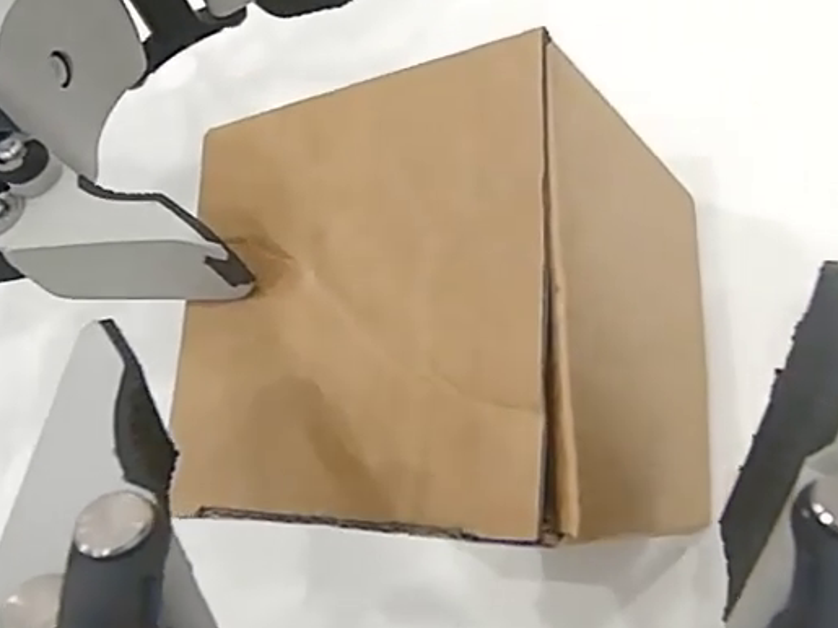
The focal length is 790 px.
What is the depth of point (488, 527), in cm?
12.1
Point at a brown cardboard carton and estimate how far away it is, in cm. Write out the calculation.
Position in the image: (471, 334)
Opposite edges: (424, 63), (443, 533)
Size in the image = √((443 − 424)² + (533 − 63)²) = 470 px
True size ≈ 8.4 cm
Distance from the camera = focal length × true size / size in the image = 790 × 8.4 / 470 = 14.1 cm
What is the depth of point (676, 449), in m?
0.164
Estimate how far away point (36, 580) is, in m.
0.075
